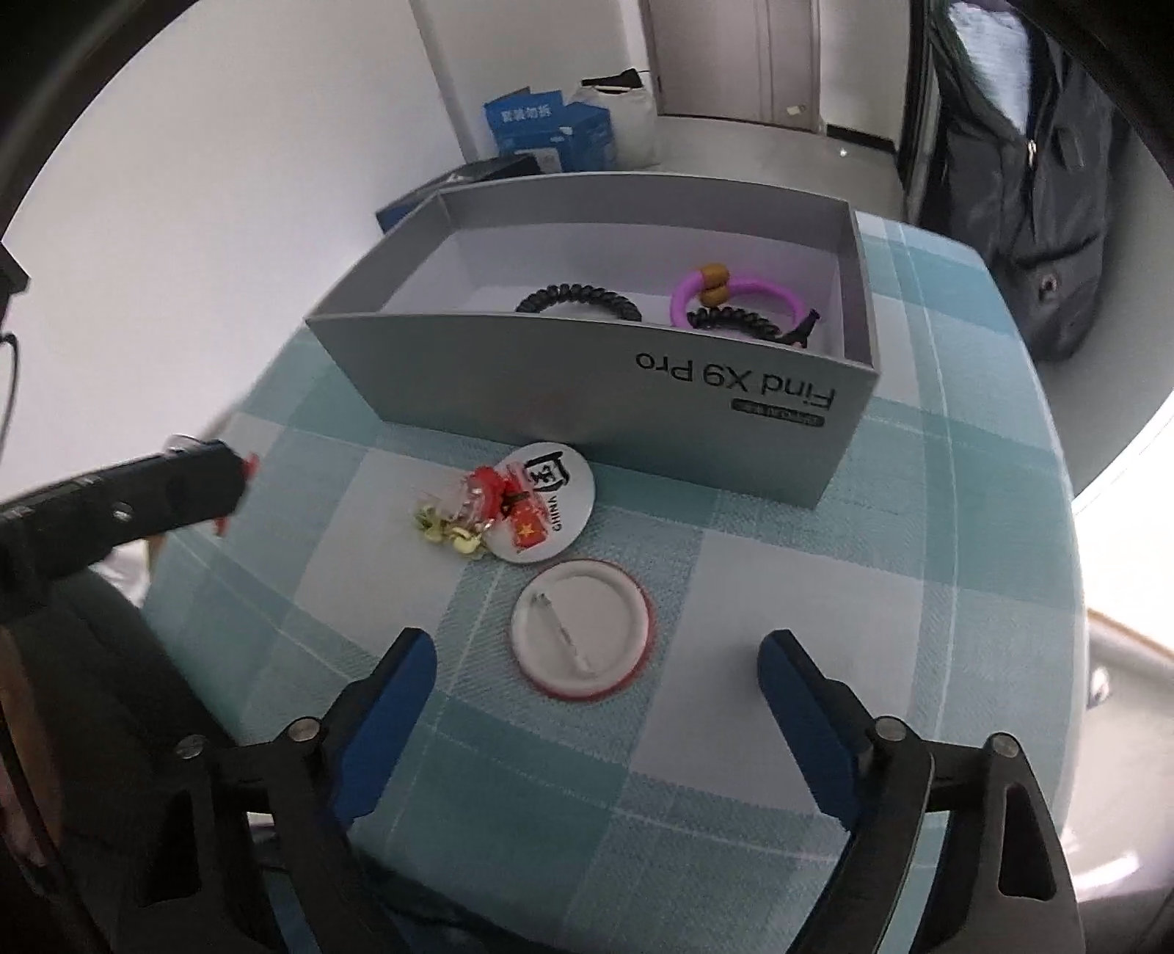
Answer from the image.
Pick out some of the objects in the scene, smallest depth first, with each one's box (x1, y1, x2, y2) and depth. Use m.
- grey cardboard box: [308, 173, 878, 507], 0.116 m
- round pin badge: [511, 560, 653, 701], 0.127 m
- round pin badge: [484, 442, 595, 564], 0.140 m
- black coiled hair tie: [688, 306, 820, 349], 0.166 m
- black coiled hair tie: [515, 283, 642, 321], 0.179 m
- blue cardboard box: [484, 90, 616, 172], 0.947 m

